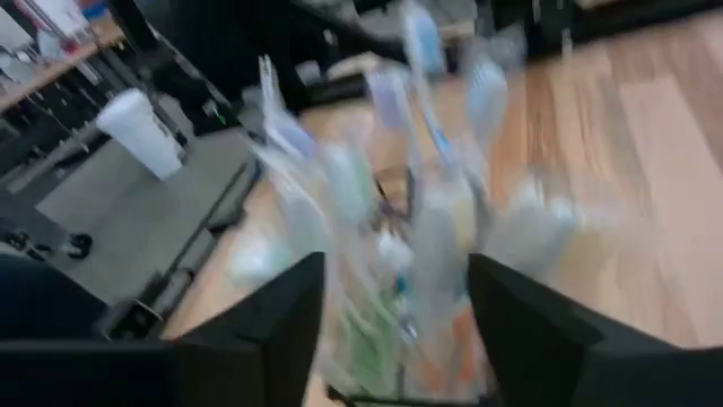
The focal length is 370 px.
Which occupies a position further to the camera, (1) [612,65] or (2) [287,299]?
(1) [612,65]

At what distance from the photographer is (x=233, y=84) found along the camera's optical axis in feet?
3.598

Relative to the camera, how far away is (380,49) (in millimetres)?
531

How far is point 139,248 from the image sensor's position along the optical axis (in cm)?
236.6

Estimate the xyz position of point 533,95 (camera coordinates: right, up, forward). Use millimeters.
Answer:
(199, 127, 423)

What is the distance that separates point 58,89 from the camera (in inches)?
116.58

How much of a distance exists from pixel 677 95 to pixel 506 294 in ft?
1.257

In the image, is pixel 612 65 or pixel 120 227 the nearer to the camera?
pixel 612 65

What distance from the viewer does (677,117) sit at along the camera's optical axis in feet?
1.048

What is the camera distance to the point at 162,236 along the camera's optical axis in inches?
92.55

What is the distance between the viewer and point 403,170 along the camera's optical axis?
16.69 inches

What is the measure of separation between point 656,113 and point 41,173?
12.407 feet

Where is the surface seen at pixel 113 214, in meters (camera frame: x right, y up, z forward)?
(-1.988, -0.072, 2.914)

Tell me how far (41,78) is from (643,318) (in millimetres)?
3301

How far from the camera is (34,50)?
2.516 m

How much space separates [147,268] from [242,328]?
8.107 feet

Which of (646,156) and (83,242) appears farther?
(83,242)

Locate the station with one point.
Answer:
[419,249]
